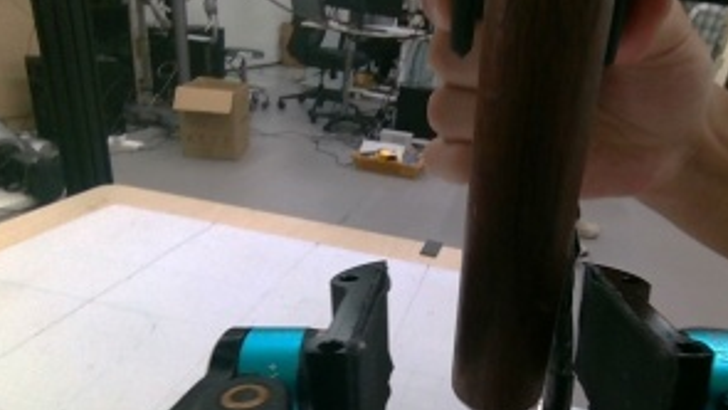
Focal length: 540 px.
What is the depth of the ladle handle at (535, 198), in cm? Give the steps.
True span ≈ 1.7 cm
Endpoints: (470, 191), (575, 203)
Span in the image = √((575 - 470)² + (203 - 191)²) = 106 px
Distance from the camera = focal length × true span / span in the image = 540 × 1.7 / 106 = 8.7 cm
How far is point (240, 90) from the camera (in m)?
2.876
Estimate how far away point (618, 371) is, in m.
0.087
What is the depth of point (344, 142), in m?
3.640
